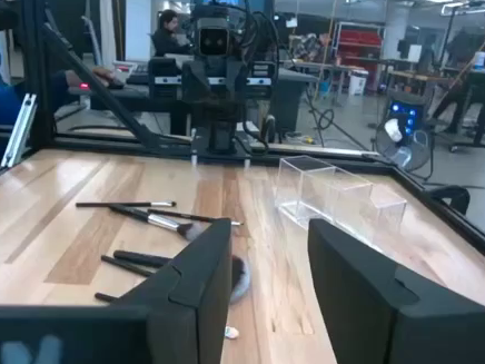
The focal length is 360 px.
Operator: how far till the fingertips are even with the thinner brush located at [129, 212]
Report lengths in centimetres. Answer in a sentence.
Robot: Only counting the approach direction, the thinner brush located at [129, 212] is forward of the fingertip plane by 34.5 centimetres.
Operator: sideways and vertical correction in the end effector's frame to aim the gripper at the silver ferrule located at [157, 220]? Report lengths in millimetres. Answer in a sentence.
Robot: To center the silver ferrule located at [157, 220] on the tool axis, the gripper moves 115 millimetres left and 179 millimetres down.
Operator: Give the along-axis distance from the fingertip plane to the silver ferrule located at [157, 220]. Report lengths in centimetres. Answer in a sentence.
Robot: The gripper's remaining advance to be level with the silver ferrule located at [157, 220] is 32.9 centimetres.
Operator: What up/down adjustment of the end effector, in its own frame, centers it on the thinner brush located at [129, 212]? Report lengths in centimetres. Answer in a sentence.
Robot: For the arm to point straight at the thinner brush located at [129, 212], its up/down shift in the gripper's own frame is 17.4 centimetres down.
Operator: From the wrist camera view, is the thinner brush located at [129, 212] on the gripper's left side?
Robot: yep
